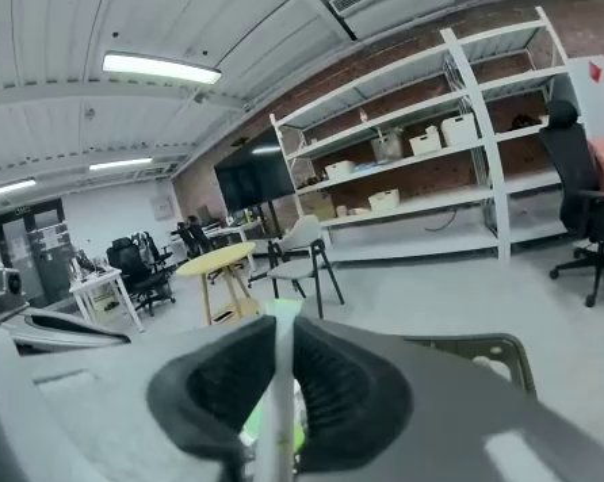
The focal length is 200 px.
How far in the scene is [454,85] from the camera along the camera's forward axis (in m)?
1.488

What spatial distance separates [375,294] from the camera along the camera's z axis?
172.5 centimetres

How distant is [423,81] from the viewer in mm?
1684

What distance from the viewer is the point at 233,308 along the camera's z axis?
1527 millimetres

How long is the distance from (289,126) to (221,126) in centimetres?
212.0

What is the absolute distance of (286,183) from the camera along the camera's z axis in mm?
1948

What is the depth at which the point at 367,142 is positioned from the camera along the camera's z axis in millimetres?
2268

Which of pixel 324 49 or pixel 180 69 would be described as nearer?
pixel 180 69

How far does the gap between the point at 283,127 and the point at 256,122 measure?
1.098 meters

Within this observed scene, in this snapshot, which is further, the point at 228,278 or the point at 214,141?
the point at 214,141

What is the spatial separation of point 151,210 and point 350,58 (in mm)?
5636

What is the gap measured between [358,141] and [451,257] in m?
1.654

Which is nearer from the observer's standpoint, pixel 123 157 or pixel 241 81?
pixel 241 81

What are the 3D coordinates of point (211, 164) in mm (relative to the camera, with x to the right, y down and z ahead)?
(-1968, -1657, 4013)

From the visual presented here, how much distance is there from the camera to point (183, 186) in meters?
5.006

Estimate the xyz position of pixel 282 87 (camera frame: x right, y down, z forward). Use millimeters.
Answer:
(-253, -2205, 2452)

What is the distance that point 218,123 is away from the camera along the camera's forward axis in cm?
357.2

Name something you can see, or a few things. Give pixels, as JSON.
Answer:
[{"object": "white straw", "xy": [279, 412]}]
